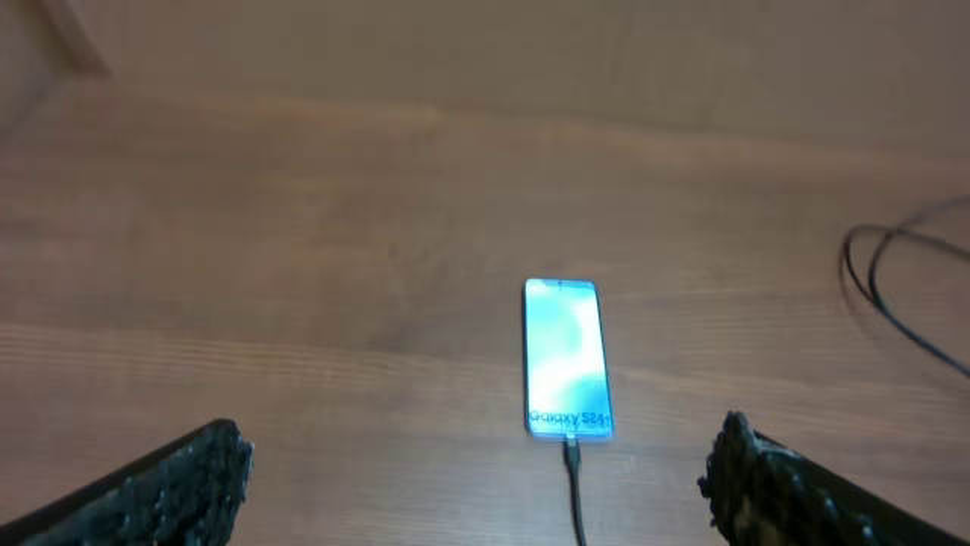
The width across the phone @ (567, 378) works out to 7.2 cm.
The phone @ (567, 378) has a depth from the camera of 44.5 cm.
